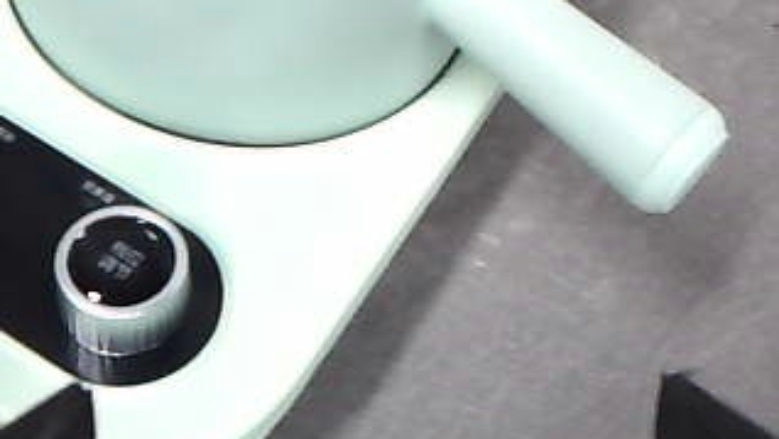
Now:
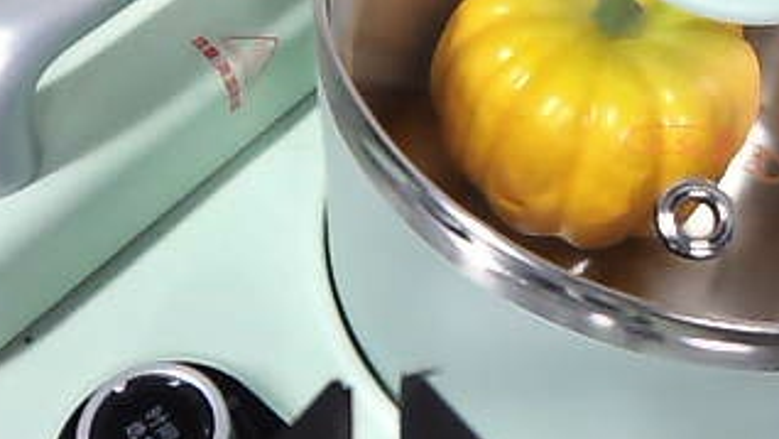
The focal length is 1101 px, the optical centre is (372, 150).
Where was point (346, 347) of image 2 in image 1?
[26, 46]
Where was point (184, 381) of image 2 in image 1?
out of view
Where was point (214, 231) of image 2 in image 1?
out of view
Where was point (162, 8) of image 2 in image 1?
out of view
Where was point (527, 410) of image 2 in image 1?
[161, 39]
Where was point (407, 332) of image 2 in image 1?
out of view
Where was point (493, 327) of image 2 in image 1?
out of view
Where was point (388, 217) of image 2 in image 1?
out of view
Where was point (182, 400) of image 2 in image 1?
out of view
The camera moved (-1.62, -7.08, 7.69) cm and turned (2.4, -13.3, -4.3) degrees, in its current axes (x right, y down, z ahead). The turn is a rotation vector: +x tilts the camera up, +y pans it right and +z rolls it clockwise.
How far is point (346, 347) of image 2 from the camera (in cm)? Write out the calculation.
Match in image 1: (26, 46)
Lens distortion: small
Without the rotation = (26, 46) rotated by (-2.4, 13.3, 4.3) degrees = (299, 81)
Disparity in y = 81 - 347 = -266 px
Pixels from centre = 81 - 150 = -69 px
Depth = (focal length * move down - pixels from centre * move ahead) / disparity = (1101 * (-7.08) - (-69) * 7.69) / (-266) = (-7795.08 - (-530.61)) / (-266) = -7264.47 / (-266) = 27.3 cm
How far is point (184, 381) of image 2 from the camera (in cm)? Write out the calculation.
Match in image 1: out of view, so can't triangulate
Depth ~ 24.3 cm
